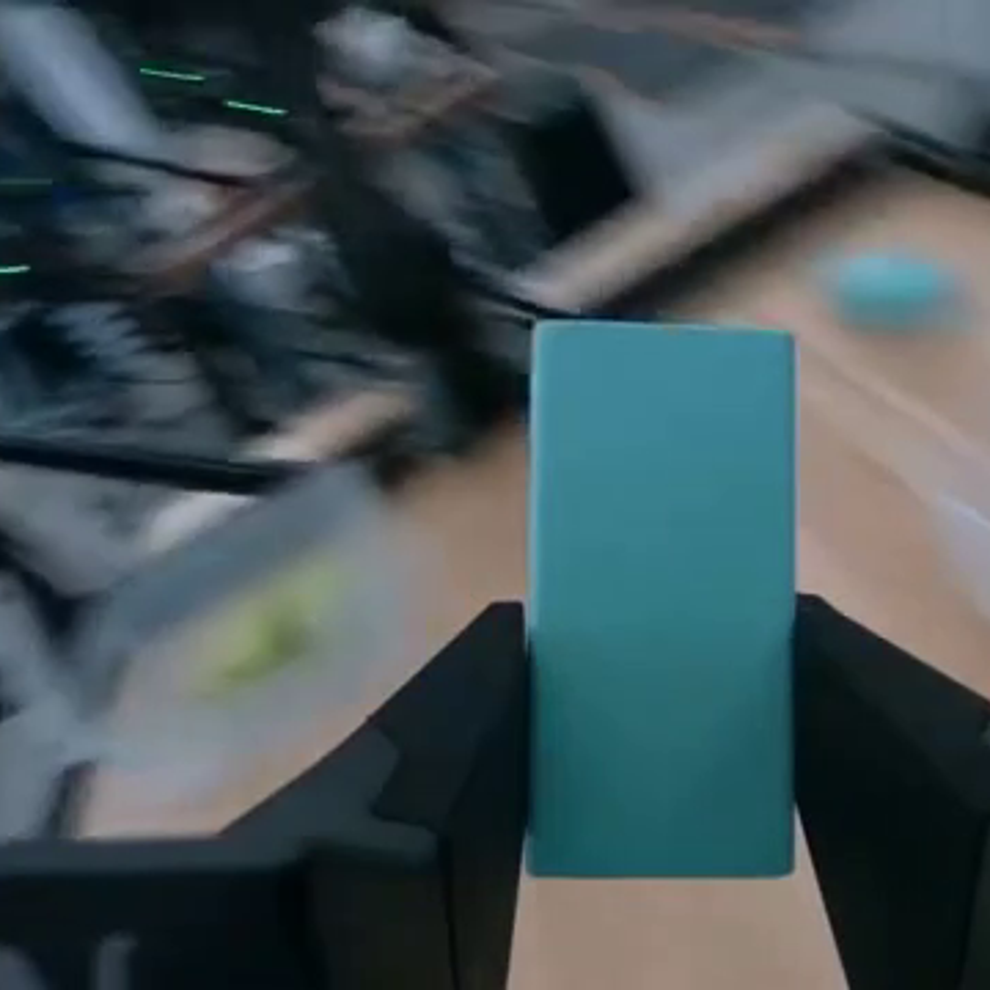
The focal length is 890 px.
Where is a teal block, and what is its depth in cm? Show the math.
Location: (664, 400)
Opposite edges: (661, 325), (661, 875)
Apparent size = 875 − 325 = 550 px
True size ≈ 5.7 cm
Depth = focal length × true size / apparent size = 890 × 5.7 / 550 = 9.2 cm
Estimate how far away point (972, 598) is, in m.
0.376
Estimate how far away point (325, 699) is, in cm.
48.6
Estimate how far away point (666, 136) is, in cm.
338.1
